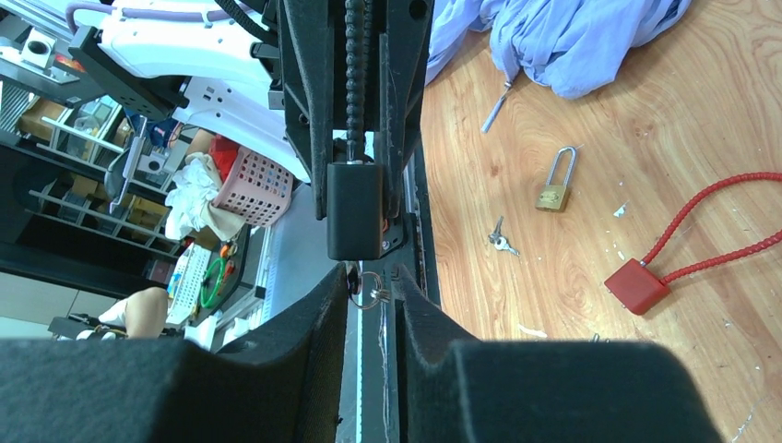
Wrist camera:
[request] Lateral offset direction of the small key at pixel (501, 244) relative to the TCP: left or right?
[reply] Compared with the jaws, the small key at pixel (501, 244) is off to the right.
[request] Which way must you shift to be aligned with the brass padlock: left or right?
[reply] Measured against the claw, the brass padlock lies right.
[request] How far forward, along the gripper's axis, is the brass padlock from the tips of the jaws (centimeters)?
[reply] Looking down the gripper's axis, the fingertips are behind the brass padlock by 19.5 cm.
